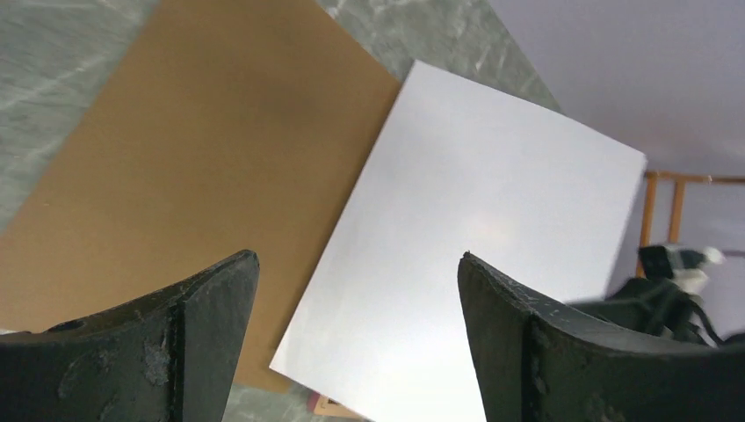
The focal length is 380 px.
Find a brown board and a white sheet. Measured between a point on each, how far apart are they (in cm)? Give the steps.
Brown board: pixel (206, 167), depth ≈ 37.1 cm
White sheet: pixel (495, 180), depth ≈ 42.2 cm
Difference across the image ≈ 30.0 cm
Depth difference = 42.2 - 37.1 = 5.1 cm
Straight-line distance = √(difference across the image² + depth difference²) = √(30.0² + 5.1²) = 30.4 cm
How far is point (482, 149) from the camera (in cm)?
43.2
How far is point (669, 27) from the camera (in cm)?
48.9
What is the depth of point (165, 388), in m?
0.083
